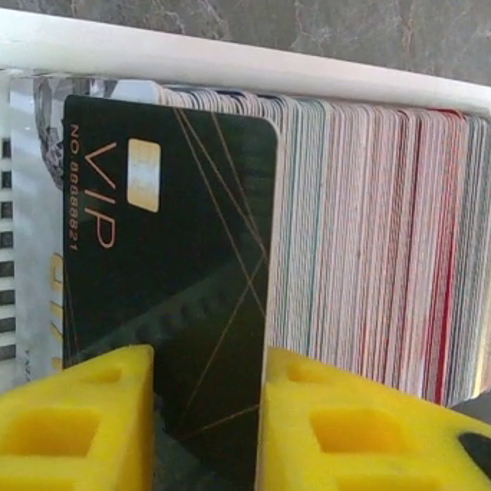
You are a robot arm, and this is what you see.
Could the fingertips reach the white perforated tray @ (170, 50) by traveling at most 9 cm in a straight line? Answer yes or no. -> yes
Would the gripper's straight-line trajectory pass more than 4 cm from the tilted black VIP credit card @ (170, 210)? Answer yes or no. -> no
